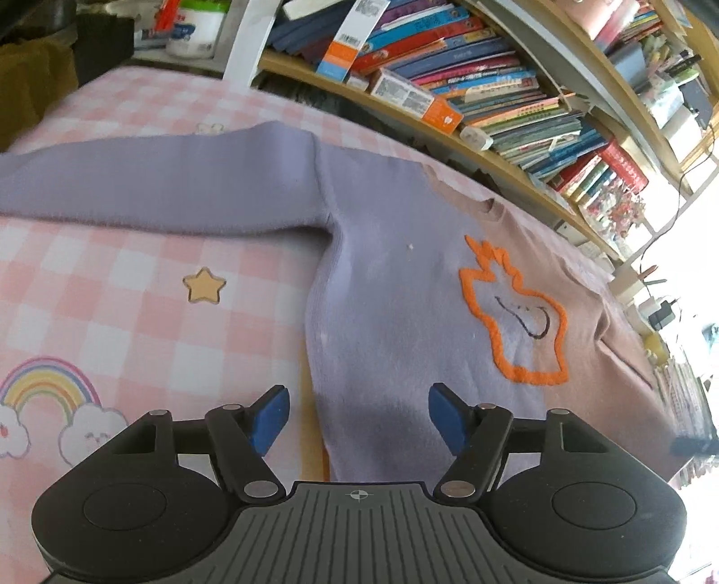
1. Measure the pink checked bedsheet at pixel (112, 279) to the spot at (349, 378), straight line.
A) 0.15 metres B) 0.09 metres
A
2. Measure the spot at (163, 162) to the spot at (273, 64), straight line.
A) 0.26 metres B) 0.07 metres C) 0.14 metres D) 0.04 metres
A
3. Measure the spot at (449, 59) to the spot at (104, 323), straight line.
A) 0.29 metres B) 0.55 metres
B
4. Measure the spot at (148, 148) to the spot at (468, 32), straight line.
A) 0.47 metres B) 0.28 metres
A
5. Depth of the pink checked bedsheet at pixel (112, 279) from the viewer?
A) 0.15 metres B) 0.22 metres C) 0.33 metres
A
